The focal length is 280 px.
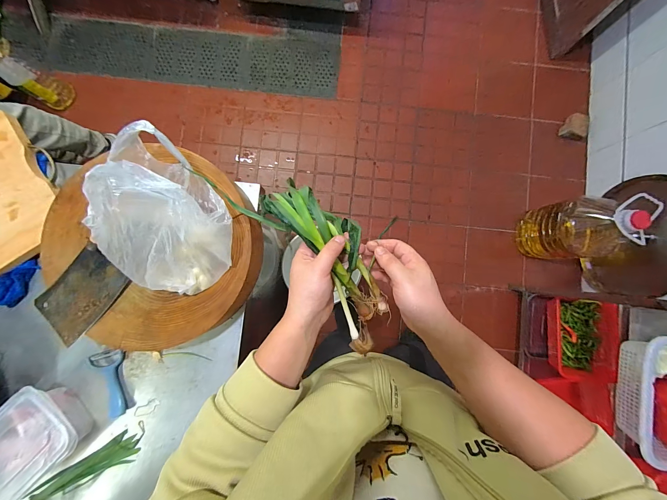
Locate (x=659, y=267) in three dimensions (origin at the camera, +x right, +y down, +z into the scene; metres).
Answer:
(1.355, 0.071, 1.178)

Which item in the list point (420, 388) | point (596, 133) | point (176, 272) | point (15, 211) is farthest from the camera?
point (596, 133)

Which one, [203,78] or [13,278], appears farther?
[203,78]

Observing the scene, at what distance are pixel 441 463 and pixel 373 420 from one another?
80mm

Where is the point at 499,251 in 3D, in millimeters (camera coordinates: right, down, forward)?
(866, 9, 1480)

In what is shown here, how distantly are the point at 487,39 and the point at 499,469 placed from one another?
78.99 inches

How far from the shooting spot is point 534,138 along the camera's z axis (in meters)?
1.51

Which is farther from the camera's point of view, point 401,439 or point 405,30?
point 405,30

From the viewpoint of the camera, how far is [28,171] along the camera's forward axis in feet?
2.02

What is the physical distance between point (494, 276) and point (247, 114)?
155.8 centimetres

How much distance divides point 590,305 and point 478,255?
51.7 cm

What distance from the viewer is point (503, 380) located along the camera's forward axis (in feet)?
1.03

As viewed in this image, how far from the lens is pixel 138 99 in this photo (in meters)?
1.54

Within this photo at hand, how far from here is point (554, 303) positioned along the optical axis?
1294 millimetres

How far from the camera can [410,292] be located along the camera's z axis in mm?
347

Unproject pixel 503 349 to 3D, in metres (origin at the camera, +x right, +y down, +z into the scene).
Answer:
(0.845, 0.496, 1.409)

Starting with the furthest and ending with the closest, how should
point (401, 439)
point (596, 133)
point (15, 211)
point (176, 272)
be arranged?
point (596, 133), point (15, 211), point (176, 272), point (401, 439)

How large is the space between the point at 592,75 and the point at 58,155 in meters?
2.68

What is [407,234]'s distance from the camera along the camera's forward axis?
1473 mm

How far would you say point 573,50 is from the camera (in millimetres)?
1447

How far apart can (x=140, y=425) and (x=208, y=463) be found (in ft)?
1.43

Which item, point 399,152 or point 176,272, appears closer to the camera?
point 176,272

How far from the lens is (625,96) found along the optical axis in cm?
131.3
